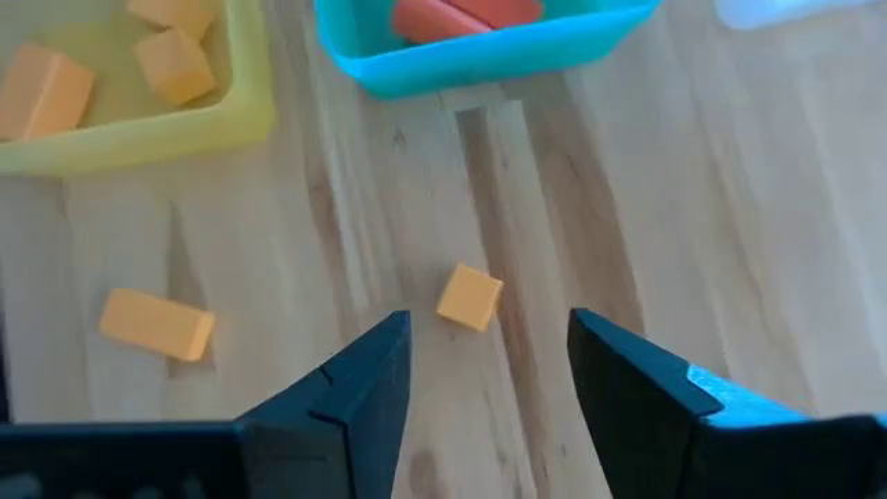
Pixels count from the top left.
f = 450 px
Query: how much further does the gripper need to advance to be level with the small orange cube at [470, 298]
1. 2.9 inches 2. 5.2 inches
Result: 2. 5.2 inches
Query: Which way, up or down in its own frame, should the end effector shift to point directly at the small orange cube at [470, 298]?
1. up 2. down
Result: 2. down
